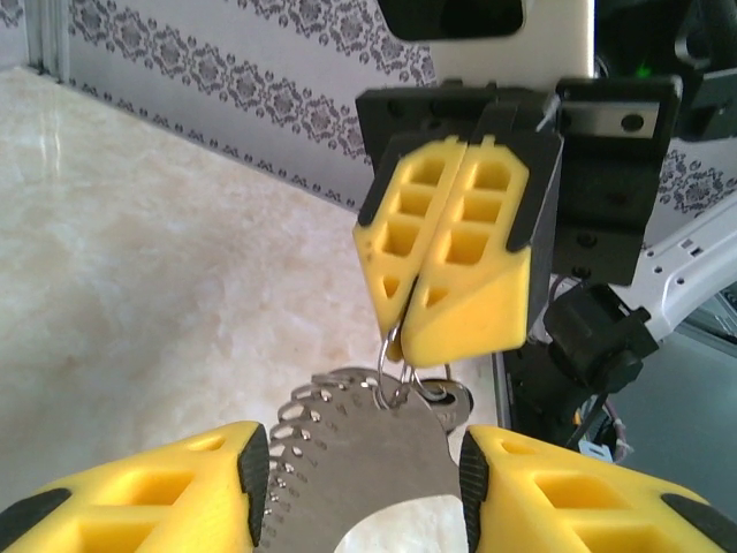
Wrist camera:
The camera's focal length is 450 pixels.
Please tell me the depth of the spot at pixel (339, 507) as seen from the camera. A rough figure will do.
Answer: 142mm.
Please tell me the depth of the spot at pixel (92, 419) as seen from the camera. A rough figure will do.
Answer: 306mm.
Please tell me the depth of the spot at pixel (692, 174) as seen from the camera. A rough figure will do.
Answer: 622mm.
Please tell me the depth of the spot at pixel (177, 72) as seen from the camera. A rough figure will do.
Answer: 672mm.
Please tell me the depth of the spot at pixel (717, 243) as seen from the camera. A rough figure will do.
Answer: 364mm.
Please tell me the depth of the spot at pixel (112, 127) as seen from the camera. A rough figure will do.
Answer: 586mm.
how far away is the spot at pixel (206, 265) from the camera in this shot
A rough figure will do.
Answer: 458mm.
